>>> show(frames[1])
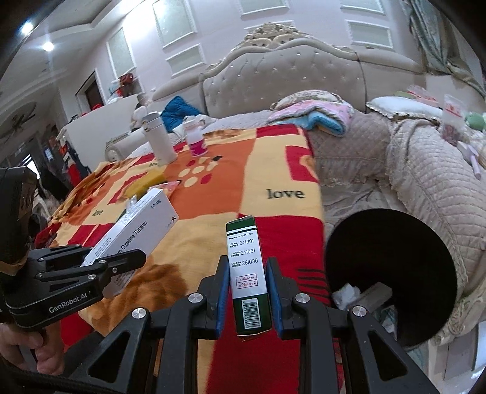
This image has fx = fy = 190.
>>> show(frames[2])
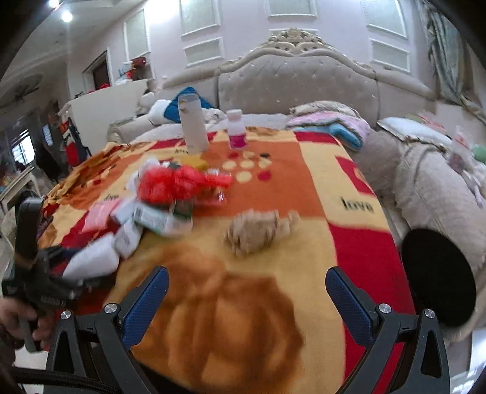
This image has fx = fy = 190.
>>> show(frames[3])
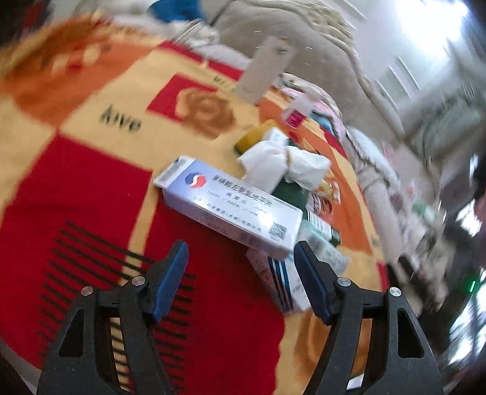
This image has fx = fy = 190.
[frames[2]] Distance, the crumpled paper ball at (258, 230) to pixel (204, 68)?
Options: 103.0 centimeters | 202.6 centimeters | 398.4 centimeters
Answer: 202.6 centimeters
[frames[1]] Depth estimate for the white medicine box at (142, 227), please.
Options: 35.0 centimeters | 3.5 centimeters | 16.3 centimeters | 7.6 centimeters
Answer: 16.3 centimeters
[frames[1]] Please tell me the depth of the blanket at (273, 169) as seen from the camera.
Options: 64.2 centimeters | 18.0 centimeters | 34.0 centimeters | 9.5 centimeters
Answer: 34.0 centimeters
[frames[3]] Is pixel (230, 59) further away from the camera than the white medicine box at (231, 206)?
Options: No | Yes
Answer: Yes
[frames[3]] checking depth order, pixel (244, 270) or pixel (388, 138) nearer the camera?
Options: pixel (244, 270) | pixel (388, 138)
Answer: pixel (244, 270)
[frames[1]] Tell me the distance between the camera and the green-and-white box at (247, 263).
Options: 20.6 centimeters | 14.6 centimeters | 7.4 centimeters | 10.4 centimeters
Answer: 10.4 centimeters
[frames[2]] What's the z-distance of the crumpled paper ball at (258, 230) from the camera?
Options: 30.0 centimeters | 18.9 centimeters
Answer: 18.9 centimeters
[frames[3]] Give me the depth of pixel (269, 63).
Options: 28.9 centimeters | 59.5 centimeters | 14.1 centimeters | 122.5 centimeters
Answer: 28.9 centimeters
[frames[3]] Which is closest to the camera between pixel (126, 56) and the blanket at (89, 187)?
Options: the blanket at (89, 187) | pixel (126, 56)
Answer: the blanket at (89, 187)
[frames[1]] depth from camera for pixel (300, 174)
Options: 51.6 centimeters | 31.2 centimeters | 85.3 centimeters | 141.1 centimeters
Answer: 31.2 centimeters
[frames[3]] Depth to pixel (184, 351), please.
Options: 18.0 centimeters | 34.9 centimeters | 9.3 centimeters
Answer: 9.3 centimeters
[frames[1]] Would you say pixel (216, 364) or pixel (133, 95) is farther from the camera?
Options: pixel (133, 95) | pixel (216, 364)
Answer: pixel (133, 95)
